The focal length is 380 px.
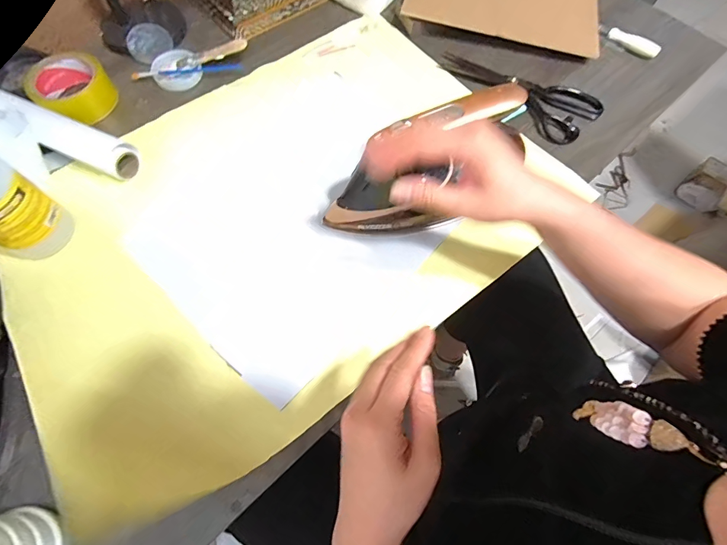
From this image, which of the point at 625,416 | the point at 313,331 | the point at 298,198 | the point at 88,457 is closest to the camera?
the point at 625,416

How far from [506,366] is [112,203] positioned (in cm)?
59.3

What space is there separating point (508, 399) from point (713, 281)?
238mm

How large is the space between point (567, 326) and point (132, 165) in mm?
635

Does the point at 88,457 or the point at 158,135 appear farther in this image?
the point at 158,135

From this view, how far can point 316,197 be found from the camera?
0.503 m

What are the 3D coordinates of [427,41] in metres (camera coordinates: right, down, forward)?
(0.102, -0.369, 0.615)

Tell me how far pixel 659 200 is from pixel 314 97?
4.504 ft

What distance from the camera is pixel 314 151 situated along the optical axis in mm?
526

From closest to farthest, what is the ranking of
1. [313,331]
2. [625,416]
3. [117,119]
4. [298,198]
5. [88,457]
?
[625,416], [88,457], [313,331], [298,198], [117,119]

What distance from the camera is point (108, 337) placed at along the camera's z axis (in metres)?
0.421

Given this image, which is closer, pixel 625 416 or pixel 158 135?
pixel 625 416

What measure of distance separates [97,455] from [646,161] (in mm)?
1830

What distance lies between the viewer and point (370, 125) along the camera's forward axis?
0.565 metres

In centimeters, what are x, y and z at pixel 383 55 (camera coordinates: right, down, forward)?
(3.2, -34.8, 61.9)

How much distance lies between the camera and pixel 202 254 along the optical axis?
467 millimetres

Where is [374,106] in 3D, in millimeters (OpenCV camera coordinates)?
(17, -251, 581)

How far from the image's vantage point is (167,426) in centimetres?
36.3

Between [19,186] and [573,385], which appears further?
[573,385]

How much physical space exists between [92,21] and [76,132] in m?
0.270

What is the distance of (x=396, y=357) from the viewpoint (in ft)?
0.941

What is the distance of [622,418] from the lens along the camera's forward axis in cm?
25.6

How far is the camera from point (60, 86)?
0.547m
